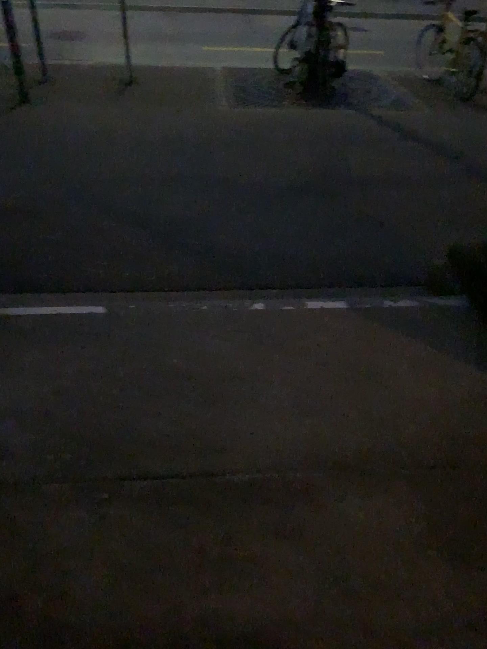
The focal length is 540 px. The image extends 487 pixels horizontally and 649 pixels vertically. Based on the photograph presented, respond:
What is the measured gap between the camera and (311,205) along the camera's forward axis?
3.69 meters

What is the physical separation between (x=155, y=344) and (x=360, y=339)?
834 millimetres

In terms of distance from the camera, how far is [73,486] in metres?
1.58

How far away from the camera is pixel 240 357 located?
6.85 feet

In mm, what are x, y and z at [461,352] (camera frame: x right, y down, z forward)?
(877, 140, 2150)

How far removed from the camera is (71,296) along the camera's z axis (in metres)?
2.46

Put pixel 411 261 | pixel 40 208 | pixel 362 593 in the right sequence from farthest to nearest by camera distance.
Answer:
1. pixel 40 208
2. pixel 411 261
3. pixel 362 593

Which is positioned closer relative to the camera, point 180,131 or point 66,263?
point 66,263

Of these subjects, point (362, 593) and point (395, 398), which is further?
point (395, 398)

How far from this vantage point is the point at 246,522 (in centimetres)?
151

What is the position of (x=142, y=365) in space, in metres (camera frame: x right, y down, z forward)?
(-0.38, 0.18, 2.04)

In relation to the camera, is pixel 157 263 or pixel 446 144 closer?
pixel 157 263

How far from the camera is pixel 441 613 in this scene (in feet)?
4.31

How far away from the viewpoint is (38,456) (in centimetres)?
167

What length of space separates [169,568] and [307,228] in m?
2.41

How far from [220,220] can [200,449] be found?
2.01 meters

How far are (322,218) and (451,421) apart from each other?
197 centimetres

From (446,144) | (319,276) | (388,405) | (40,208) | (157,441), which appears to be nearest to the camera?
(157,441)

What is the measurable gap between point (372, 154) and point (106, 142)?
2.30 m

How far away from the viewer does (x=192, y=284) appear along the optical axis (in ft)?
9.28

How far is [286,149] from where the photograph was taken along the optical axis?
184 inches

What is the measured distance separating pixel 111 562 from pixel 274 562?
424 mm

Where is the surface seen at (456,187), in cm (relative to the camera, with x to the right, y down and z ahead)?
(161, -98, 403)
